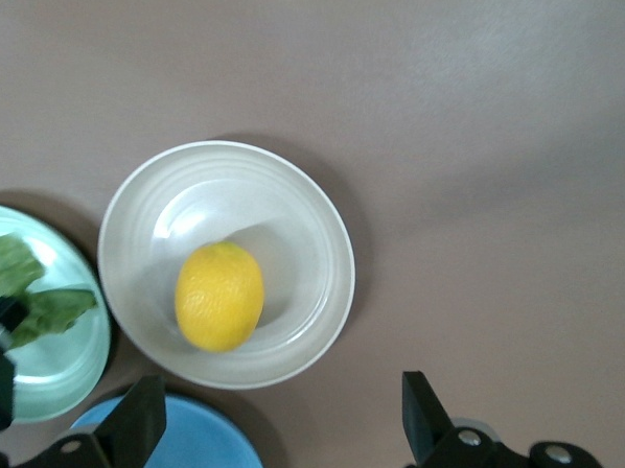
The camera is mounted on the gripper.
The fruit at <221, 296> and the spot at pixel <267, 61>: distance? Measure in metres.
The 3D distance between the fruit at <221, 296> and the spot at pixel <267, 61> comes to 0.169m.
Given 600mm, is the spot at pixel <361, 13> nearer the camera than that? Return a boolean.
True
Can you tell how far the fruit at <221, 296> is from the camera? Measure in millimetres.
The fruit at <221, 296> has a depth from the camera of 269mm.
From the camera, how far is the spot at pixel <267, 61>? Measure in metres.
The estimated depth of the spot at pixel <267, 61> from the camera is 0.288m.
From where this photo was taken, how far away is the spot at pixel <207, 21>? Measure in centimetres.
In camera coordinates, the spot at pixel <207, 21> has a depth of 28.6cm.
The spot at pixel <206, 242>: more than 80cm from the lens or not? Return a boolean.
False
